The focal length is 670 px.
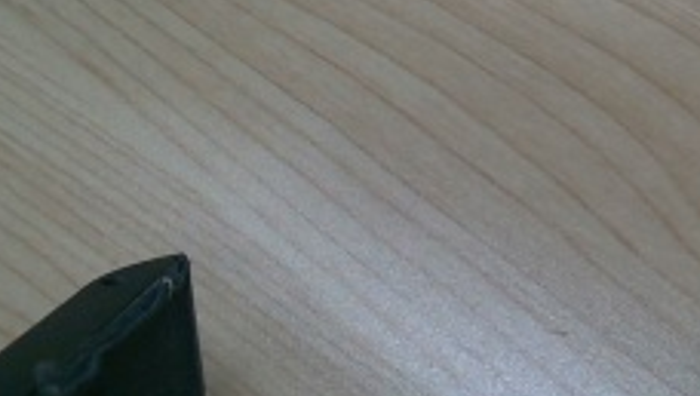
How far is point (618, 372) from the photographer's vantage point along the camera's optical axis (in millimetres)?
94

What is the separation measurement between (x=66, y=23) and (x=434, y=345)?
10.1 centimetres

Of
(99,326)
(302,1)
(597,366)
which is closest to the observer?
(99,326)

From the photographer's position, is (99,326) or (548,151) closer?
(99,326)

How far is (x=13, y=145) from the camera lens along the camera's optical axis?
0.431ft

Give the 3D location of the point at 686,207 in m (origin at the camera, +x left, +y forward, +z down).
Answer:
(-0.057, 0.107, 0.001)

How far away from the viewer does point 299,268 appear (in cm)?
11.1

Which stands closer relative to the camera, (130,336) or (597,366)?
(130,336)

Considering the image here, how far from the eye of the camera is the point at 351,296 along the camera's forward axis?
10.7cm

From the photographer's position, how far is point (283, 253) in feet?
0.369

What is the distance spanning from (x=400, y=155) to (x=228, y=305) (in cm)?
3.9

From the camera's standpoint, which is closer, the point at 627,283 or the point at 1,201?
the point at 627,283

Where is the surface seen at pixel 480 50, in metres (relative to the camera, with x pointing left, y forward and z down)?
(-0.026, 0.130, -0.029)

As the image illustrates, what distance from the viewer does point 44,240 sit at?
4.72 inches

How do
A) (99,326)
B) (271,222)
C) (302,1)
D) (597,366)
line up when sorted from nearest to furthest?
1. (99,326)
2. (597,366)
3. (271,222)
4. (302,1)

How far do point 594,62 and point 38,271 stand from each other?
0.105m

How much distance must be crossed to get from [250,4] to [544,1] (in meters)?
0.060

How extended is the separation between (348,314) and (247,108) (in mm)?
46

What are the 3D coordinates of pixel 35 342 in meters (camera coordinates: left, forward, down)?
(0.030, 0.068, 0.014)

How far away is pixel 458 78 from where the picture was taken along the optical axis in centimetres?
12.7

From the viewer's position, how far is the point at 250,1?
14.4 cm

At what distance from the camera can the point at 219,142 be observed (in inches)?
4.96

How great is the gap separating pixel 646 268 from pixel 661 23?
2.17 inches
